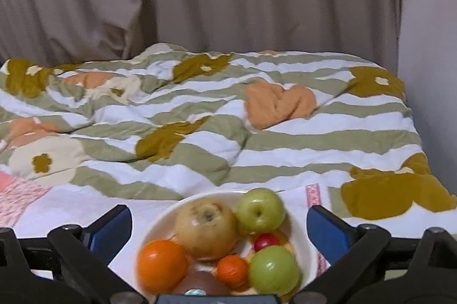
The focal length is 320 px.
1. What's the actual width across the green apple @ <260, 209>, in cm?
about 5.2cm
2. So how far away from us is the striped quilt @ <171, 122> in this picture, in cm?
about 93.8cm
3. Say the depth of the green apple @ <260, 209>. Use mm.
about 326mm
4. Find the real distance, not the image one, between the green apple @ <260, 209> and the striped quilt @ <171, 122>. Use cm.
about 65.0cm
